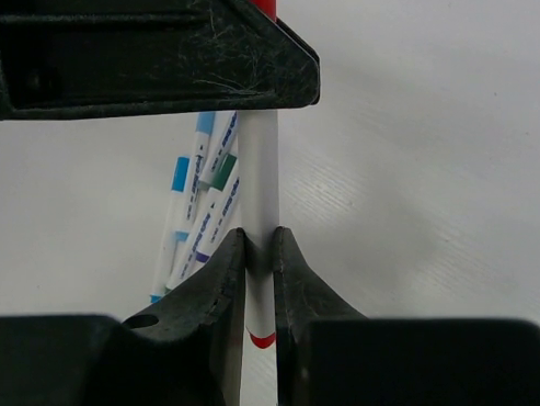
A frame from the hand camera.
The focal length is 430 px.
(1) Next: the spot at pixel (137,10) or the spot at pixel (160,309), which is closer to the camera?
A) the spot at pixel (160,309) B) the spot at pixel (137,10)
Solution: A)
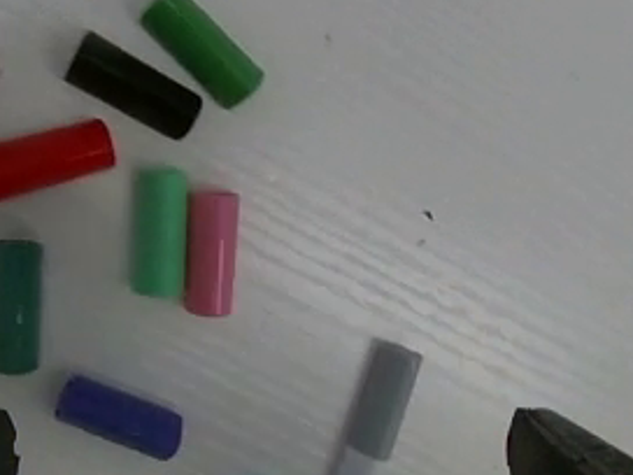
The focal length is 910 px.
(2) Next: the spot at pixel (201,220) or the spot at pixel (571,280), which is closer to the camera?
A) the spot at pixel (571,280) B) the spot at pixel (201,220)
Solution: B)
